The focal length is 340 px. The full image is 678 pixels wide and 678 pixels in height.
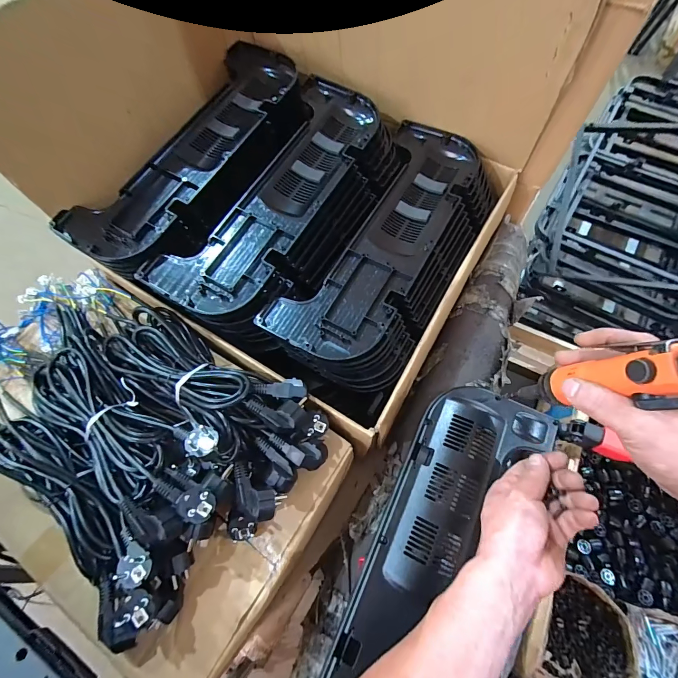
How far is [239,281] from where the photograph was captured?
0.50 meters

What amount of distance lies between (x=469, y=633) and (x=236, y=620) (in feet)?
0.83

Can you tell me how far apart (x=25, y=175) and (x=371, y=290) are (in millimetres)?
496

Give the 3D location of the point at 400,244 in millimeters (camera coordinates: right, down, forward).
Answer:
(97, -147, 539)

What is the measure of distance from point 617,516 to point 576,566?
0.383 feet

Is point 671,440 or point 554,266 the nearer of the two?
point 671,440

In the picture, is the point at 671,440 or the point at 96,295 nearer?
the point at 671,440

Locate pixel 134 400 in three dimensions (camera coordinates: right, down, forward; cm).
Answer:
(-28.1, 8.5, 47.9)

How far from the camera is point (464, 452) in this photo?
1.485 feet

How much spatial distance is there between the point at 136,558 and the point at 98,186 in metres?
0.56

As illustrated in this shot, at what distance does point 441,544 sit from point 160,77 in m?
0.83

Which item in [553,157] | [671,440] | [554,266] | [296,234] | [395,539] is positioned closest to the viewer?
[671,440]

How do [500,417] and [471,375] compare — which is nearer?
[500,417]

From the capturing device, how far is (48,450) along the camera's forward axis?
457 mm

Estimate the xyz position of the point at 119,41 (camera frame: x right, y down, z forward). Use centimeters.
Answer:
(-33.3, -45.1, 53.4)

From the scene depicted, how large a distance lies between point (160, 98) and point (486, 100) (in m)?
0.55

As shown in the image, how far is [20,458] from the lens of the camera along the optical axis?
0.44 m

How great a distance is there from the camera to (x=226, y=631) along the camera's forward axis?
15.06 inches

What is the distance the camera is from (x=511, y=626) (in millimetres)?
299

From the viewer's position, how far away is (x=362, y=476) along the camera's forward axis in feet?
2.22

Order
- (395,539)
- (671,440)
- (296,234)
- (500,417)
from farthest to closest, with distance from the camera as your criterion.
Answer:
(296,234), (500,417), (395,539), (671,440)

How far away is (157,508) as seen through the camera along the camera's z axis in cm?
41.3

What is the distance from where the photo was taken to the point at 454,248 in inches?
22.28
